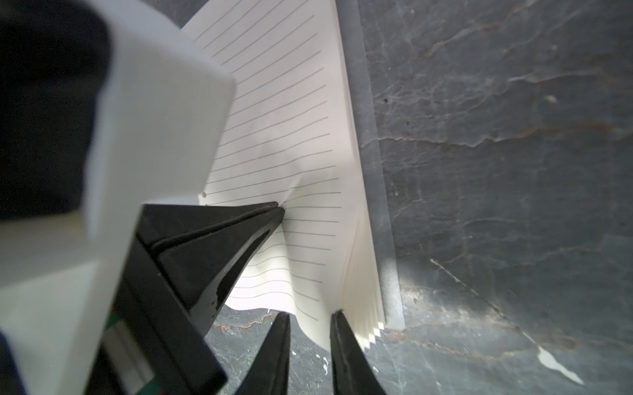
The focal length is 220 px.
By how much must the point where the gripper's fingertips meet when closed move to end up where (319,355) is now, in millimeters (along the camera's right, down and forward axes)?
(6, 53, 60)

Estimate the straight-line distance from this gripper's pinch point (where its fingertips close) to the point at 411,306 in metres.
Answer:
0.060

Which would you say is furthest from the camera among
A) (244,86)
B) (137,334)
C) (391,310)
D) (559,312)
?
(244,86)

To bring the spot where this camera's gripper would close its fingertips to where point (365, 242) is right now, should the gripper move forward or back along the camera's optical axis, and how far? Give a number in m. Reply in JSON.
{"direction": "forward", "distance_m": 0.028}

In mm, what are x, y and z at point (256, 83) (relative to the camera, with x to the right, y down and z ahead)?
(-35, -70, 146)

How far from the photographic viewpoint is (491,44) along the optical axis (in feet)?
0.294

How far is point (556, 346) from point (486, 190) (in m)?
0.065

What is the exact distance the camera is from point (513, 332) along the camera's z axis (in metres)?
0.098

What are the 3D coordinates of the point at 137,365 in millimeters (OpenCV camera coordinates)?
(-48, 44, 62)

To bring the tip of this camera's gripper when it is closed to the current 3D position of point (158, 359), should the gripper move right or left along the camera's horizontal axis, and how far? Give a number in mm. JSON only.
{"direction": "left", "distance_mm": 44}

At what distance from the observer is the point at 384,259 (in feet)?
0.403

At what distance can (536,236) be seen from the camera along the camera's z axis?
0.090 meters

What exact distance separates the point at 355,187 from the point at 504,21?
86mm

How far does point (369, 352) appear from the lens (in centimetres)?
13.5

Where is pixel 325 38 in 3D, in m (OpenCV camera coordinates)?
(0.009, -0.080, 0.120)

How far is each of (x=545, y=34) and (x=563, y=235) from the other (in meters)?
0.071

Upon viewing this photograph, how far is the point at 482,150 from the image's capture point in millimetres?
95

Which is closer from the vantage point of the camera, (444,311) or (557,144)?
(557,144)

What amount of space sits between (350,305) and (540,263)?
86 mm

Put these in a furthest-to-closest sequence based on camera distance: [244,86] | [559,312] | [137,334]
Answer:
1. [244,86]
2. [559,312]
3. [137,334]

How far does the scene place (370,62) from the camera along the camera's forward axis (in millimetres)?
113

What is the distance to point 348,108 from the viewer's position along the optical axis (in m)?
0.120

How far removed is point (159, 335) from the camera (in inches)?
2.59

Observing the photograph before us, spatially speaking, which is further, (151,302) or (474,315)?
(474,315)

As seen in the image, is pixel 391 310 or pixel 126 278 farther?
pixel 391 310

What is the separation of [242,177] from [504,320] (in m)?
0.166

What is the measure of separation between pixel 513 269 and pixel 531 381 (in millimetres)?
47
